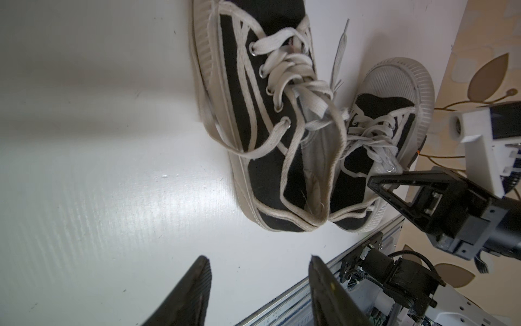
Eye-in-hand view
Prompt: In this image, is the shoe near (394, 82) less than 6 in from the tips of the fingers? Yes or no?
Response: No

